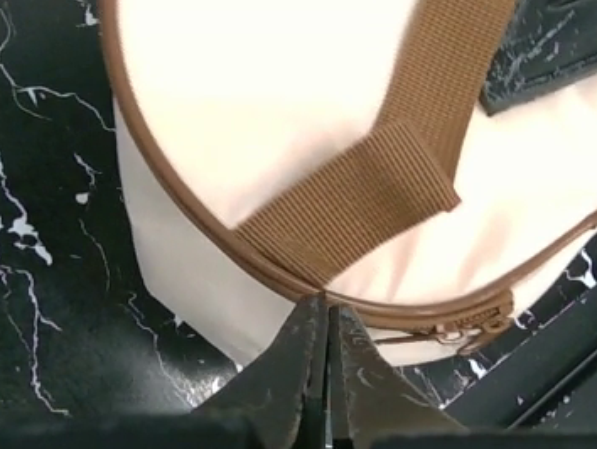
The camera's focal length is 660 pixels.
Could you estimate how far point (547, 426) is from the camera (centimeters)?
38.1
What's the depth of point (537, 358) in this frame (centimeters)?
40.1
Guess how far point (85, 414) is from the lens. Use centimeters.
31.1
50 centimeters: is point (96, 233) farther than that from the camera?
no
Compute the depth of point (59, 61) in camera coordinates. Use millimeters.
344
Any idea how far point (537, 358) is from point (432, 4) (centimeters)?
28.1
